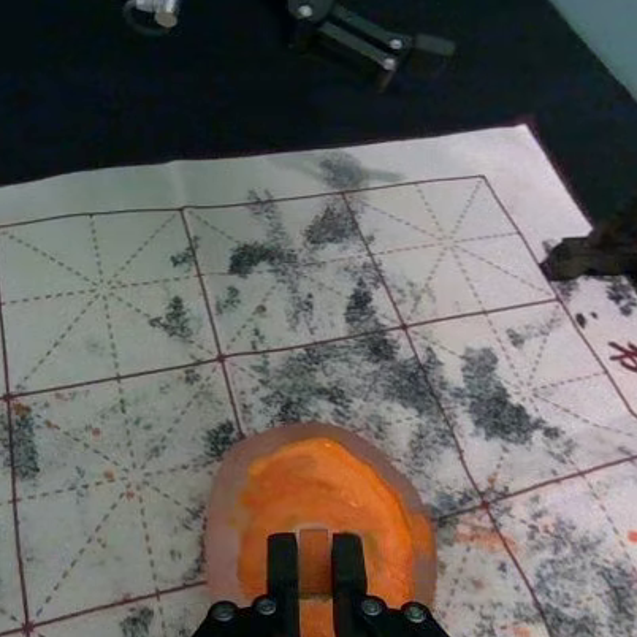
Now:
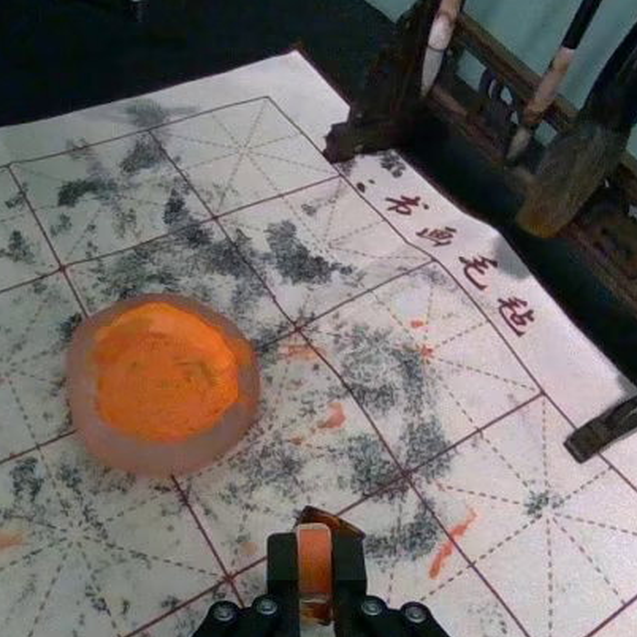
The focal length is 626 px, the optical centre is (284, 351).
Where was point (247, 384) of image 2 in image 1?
[422, 581]
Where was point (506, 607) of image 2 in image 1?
out of view
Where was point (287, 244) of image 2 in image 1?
[485, 381]
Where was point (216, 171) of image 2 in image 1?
[413, 264]
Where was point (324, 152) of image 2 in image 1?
[541, 265]
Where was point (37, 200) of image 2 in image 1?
[206, 261]
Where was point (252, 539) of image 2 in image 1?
out of view
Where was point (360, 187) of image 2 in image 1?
[580, 320]
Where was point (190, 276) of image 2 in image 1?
[366, 400]
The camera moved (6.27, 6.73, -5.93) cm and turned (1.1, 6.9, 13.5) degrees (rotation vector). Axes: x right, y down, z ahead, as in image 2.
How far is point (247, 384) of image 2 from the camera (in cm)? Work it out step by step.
Match in image 1: (422, 581)
Lens distortion: small
With the camera's turn undone = (422, 581) rotated by (-1.1, -6.9, -13.5) degrees = (396, 560)
Shift in y = 560 − 384 = 176 px
Pixels from centre = 560 − 351 = 209 px
Depth = (focal length × move down − pixels from centre × move ahead) / shift = (626 × 6.73 − 209 × (-5.93)) / 176 = (4212.98 − (-1239.37)) / 176 = 5452.35 / 176 = 31.0 cm
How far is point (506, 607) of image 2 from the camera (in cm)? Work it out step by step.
Match in image 1: out of view, so can't triangulate
Depth by eye ≈ 27.1 cm
